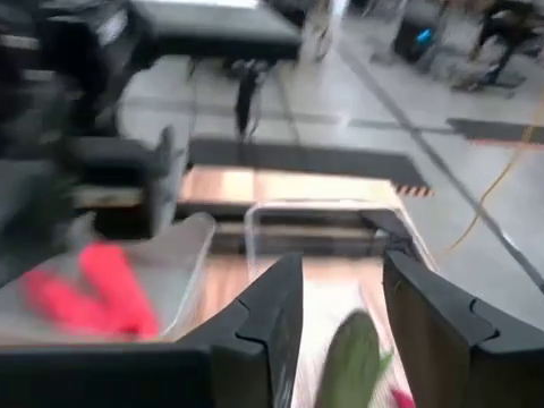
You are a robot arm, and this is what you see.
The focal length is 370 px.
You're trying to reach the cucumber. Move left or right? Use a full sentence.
To reach the cucumber, the hand has to go right.
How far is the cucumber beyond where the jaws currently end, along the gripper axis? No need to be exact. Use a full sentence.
The forward distance from the fingertips along the gripper's pointing direction to the cucumber is 149 mm.
